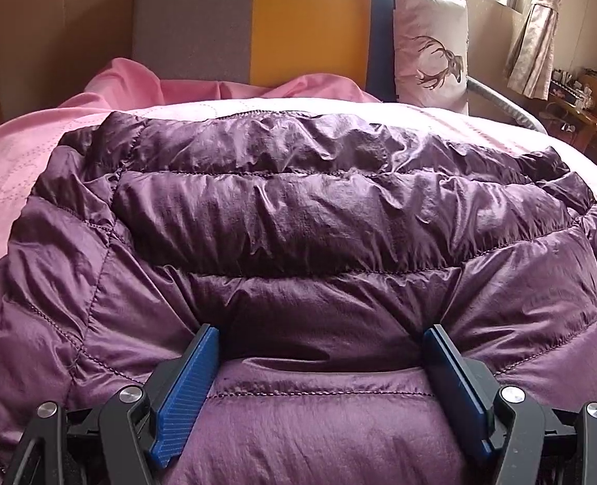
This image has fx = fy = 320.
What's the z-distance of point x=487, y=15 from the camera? Its depth is about 42.1 in.
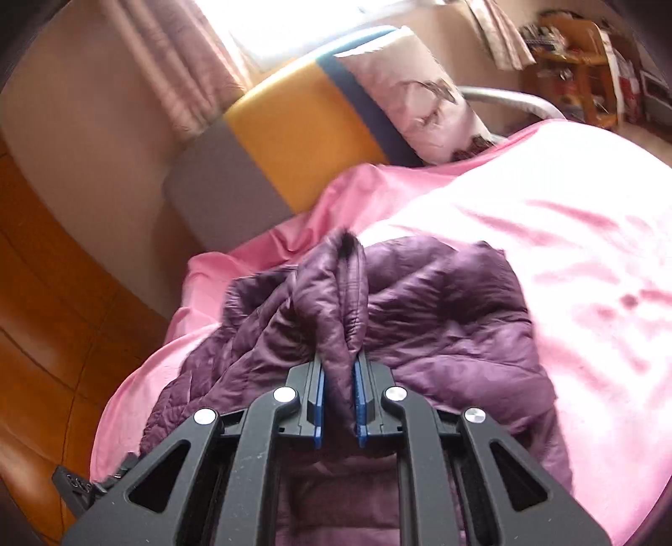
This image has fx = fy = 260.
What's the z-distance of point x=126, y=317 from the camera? Its depth is about 45.5 in.
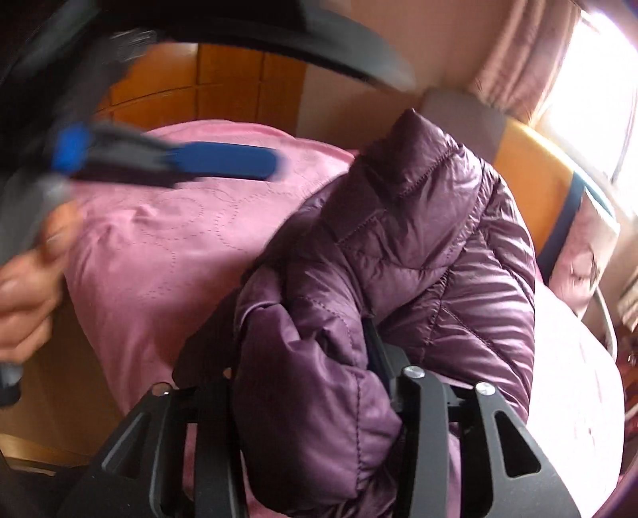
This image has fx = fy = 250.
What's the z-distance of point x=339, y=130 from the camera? Its depth is about 51.0 in.
